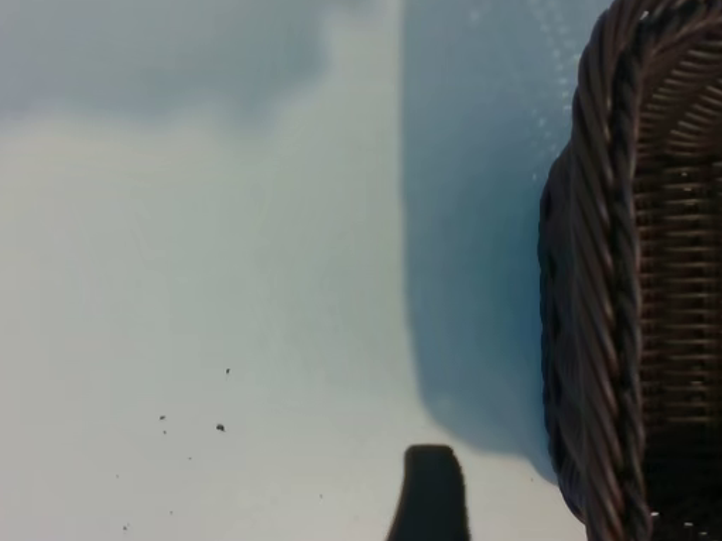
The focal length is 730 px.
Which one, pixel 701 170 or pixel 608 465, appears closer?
pixel 608 465

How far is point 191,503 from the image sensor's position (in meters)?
0.262

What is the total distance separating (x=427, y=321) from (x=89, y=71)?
5.92 inches

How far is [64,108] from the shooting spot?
248 millimetres

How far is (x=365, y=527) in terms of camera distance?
27.6 cm

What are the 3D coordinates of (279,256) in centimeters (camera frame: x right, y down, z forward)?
(-3.0, -0.5, 26.5)

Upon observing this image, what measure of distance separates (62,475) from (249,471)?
0.209 ft

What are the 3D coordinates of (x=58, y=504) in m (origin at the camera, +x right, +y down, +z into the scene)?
(-0.104, 0.081, 0.253)

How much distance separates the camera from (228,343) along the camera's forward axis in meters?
0.263

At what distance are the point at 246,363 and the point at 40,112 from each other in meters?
0.112

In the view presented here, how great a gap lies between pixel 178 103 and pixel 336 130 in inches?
2.25

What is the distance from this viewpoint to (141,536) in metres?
0.259

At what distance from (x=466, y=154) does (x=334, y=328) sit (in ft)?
0.272

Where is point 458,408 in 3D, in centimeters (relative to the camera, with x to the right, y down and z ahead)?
(3.7, 5.3, 28.2)

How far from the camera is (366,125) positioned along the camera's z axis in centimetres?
27.0

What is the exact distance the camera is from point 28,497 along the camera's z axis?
25.1 cm

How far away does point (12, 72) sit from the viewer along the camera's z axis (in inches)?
9.62

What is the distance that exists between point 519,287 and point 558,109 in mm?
71

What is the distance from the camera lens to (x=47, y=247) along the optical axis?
0.249m

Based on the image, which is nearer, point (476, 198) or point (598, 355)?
point (598, 355)

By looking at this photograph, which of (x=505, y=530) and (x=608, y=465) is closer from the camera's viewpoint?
(x=608, y=465)
